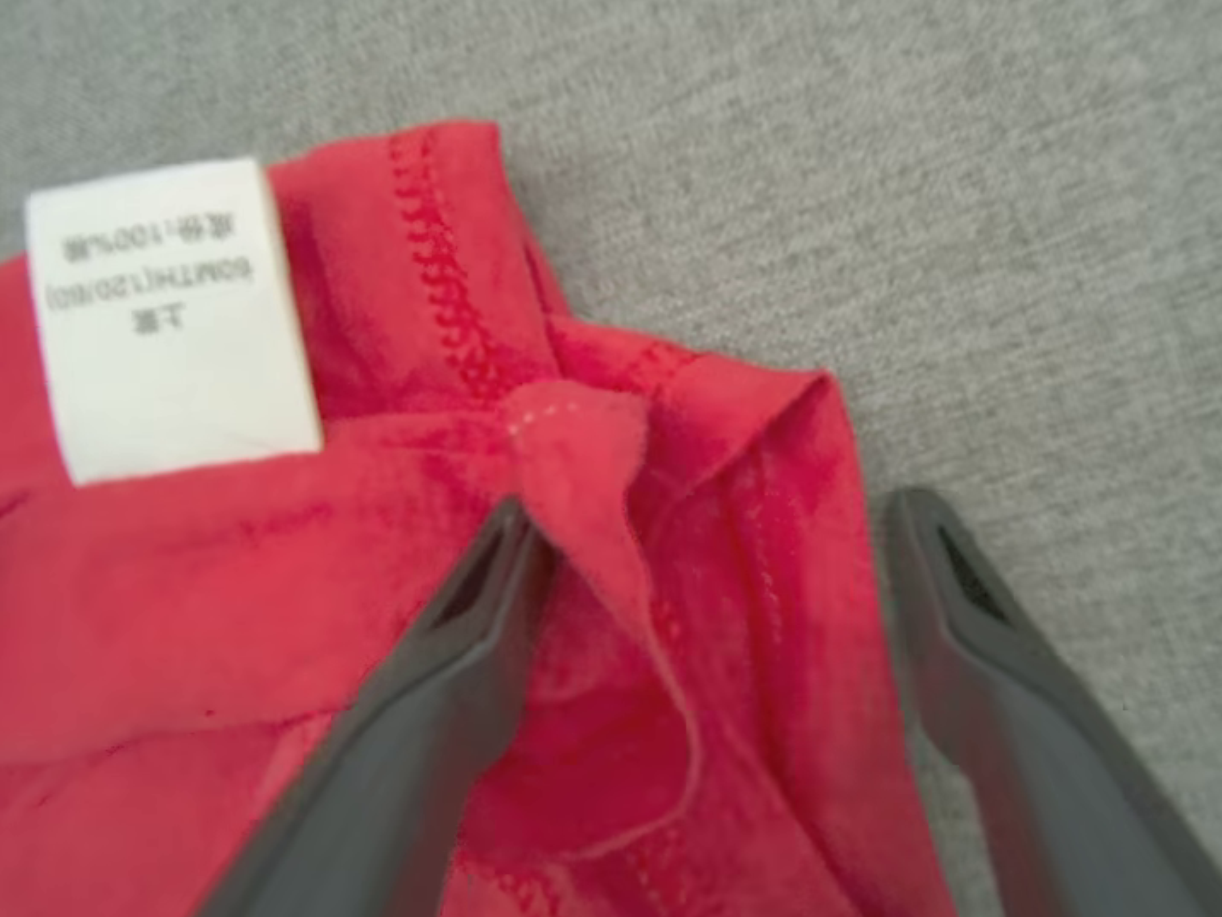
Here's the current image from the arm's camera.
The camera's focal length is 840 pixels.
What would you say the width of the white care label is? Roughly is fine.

Looks like 1 inch.

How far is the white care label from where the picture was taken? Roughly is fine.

It's about 4 inches away.

